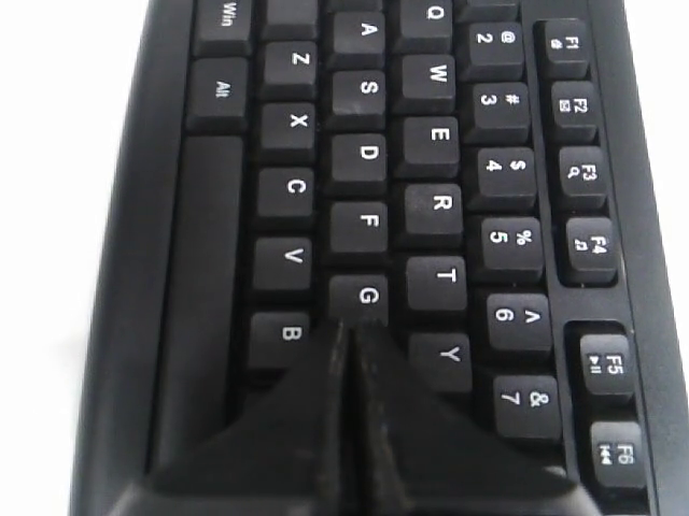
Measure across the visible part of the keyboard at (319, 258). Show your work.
Physical size: about 14.3 cm
Opposite edges: (103, 258), (663, 258)
Size in the image = 663 - 103 = 560 px
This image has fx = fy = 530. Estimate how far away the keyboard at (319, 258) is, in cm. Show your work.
Depth = focal length * physical size / size in the image = 530 * 14.3 / 560 = 13.5 cm
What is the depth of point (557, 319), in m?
0.128
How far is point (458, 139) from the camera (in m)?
0.140
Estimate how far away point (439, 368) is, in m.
0.123
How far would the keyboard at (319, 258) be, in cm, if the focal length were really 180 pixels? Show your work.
Depth = focal length * physical size / size in the image = 180 * 14.3 / 560 = 4.6 cm
